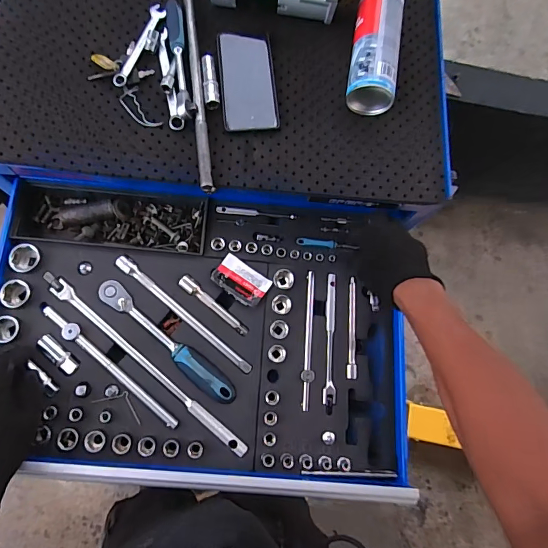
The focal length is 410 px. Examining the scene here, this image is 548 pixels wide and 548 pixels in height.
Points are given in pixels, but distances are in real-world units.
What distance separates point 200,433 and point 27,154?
445 millimetres

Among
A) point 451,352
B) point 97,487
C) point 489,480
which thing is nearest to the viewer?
point 489,480

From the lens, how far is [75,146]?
0.54 meters

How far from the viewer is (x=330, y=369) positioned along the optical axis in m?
0.61

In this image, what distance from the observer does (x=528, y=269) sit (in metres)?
1.67

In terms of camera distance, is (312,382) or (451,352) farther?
(312,382)

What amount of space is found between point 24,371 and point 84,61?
17.45 inches

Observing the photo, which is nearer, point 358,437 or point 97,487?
point 358,437

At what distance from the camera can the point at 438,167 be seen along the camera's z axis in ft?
1.97

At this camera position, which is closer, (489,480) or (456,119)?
(489,480)

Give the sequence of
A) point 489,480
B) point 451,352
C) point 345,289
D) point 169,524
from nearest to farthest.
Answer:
point 489,480 → point 451,352 → point 169,524 → point 345,289

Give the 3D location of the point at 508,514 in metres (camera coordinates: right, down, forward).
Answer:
(0.189, 0.194, 0.357)

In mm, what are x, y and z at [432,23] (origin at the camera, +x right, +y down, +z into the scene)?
(256, -404, 652)

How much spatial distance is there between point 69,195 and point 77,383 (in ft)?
0.96

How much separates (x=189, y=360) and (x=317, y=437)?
20.6 centimetres

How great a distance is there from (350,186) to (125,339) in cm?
38.6

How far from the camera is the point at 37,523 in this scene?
127.8 centimetres

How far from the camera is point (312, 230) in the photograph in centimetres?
64.6

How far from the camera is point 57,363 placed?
0.56 m

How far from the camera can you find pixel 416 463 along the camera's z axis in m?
1.49

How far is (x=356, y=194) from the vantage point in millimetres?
582

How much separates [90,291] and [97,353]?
3.57 inches

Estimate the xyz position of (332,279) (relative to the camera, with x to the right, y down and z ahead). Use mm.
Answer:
(89, 7, 633)
